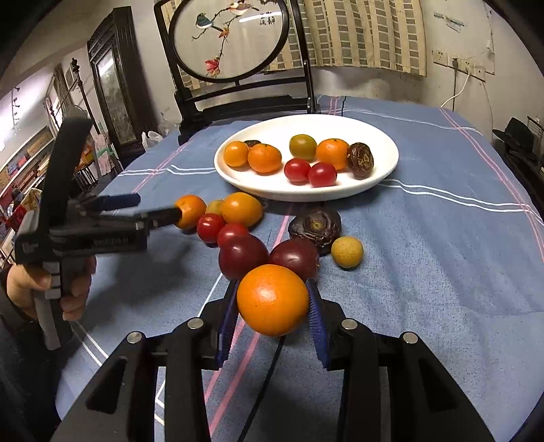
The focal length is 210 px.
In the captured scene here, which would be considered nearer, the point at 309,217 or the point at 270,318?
the point at 270,318

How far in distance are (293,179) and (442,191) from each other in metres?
0.194

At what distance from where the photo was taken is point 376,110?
1.382 feet

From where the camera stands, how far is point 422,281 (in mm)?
134

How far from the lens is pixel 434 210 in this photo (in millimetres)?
180

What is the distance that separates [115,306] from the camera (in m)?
0.170

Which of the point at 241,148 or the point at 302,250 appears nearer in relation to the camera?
the point at 302,250

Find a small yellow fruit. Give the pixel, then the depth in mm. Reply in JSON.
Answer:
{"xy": [347, 252], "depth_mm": 150}

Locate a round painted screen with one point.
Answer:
[231,40]

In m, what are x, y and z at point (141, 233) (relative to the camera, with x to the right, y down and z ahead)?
(-0.091, 0.001, 0.125)

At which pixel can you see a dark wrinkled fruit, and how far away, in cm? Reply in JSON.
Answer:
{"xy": [315, 224], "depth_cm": 17.4}

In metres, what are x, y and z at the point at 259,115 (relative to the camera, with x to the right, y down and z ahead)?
(-0.035, -0.302, 0.487)

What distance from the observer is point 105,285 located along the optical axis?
7.61 inches

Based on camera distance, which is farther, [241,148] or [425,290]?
[241,148]

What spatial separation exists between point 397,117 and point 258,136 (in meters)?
0.346

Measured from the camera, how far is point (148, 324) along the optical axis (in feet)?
0.501

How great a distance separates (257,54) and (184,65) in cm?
56.8

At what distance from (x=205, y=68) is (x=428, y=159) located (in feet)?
1.682

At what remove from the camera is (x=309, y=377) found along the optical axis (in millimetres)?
110

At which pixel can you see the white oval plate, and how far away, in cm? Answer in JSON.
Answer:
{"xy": [380, 136], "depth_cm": 26.4}

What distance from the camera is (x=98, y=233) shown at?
10.6 centimetres
